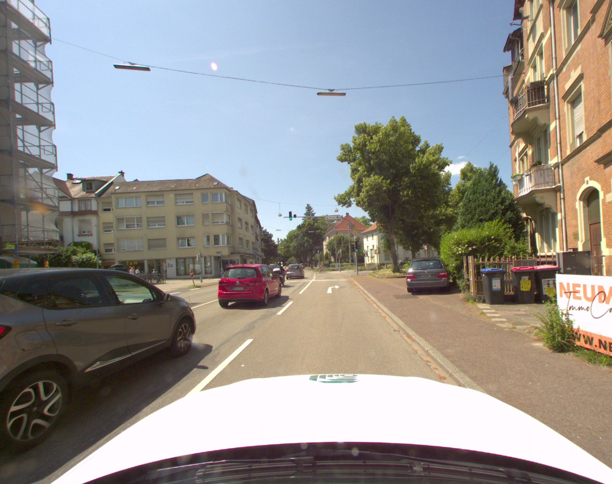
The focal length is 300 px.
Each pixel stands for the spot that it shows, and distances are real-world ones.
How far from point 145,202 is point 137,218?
7.80 ft

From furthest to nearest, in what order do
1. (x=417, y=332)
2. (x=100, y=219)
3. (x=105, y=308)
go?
(x=100, y=219), (x=417, y=332), (x=105, y=308)

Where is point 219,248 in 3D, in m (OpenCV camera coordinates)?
(-11.62, 0.90, 41.62)

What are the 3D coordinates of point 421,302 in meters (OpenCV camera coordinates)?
(4.03, 2.05, 9.83)

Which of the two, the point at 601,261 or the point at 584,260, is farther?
the point at 584,260

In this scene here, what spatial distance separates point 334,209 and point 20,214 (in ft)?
97.3

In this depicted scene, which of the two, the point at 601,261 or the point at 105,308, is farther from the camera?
the point at 601,261

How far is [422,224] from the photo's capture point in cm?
2851

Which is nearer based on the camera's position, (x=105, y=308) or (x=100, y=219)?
(x=105, y=308)

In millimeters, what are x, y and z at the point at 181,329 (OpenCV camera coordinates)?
(-2145, 1520, 5265)

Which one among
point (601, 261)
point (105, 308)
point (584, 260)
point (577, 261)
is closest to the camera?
point (105, 308)

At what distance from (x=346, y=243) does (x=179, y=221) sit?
41.7 m

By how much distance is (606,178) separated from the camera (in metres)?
7.76

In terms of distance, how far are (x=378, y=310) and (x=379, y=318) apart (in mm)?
1253

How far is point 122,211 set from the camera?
42666 mm

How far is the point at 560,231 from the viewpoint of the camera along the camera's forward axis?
10813 mm

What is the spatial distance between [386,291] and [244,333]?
28.4 ft

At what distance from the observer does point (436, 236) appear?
92.7ft

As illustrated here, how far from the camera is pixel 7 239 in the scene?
537 inches

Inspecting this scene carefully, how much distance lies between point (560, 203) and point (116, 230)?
1871 inches

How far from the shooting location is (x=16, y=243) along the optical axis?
561 inches

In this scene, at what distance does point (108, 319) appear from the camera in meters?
3.68

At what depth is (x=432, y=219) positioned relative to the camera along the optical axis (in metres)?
29.3
